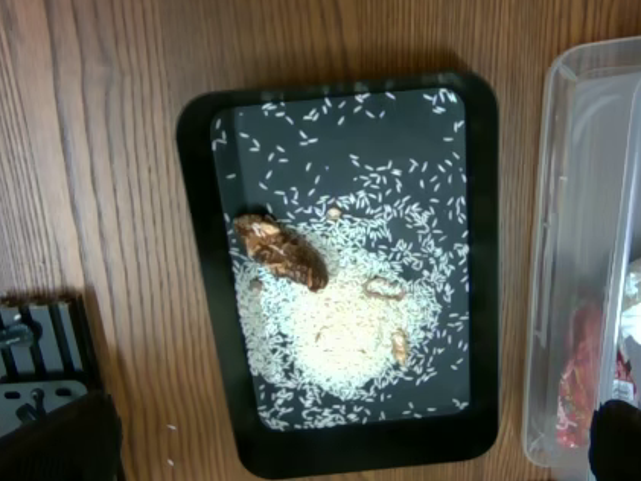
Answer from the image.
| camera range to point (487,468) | 0.40 m |
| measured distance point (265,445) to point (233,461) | 0.04 m |
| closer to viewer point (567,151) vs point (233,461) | point (567,151) |
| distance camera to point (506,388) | 0.38 m |
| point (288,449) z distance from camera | 0.39 m |
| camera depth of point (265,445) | 0.39 m |
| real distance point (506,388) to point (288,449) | 0.18 m |
